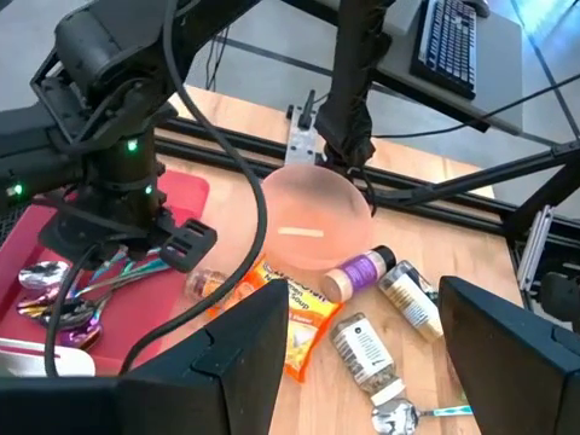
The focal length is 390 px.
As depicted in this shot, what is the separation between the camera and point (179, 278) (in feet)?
1.714

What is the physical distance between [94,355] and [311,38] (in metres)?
2.565

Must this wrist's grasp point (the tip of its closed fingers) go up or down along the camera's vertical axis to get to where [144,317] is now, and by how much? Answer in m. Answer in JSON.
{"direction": "down", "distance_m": 0.100}

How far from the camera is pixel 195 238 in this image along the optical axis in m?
0.403

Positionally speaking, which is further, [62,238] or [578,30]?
[578,30]

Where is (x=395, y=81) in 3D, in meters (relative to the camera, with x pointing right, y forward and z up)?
(0.232, 0.840, 0.297)

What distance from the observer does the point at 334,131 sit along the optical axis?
1.896ft

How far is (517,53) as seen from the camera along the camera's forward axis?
3.333 ft

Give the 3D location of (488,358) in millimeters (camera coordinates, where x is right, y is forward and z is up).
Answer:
(41, 76, -29)

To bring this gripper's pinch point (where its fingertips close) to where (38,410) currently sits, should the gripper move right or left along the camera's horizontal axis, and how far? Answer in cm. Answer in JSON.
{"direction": "left", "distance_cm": 4.3}

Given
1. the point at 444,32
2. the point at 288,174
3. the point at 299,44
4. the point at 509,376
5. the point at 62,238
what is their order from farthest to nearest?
the point at 299,44
the point at 444,32
the point at 288,174
the point at 62,238
the point at 509,376

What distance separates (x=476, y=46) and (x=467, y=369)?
110.1 centimetres

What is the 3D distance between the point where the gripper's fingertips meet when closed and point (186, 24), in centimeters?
25.4

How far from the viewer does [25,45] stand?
1906mm

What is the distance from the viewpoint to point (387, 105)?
2.298 meters

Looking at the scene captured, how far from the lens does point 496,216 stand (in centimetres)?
72.2

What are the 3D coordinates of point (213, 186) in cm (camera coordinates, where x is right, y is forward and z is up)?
(-11.8, 62.4, 4.8)

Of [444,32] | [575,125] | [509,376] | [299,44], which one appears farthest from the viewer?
[575,125]

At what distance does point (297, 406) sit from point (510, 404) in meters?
0.438

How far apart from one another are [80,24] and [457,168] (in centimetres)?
69.9

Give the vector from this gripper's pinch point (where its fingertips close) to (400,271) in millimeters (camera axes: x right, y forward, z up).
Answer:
(137, 435, -56)

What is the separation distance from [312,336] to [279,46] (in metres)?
2.319

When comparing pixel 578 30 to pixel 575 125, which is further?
pixel 578 30

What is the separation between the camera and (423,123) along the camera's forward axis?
2.278 metres

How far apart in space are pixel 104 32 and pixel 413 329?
0.504 metres

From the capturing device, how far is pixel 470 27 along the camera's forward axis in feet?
3.270

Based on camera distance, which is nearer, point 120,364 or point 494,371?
point 494,371
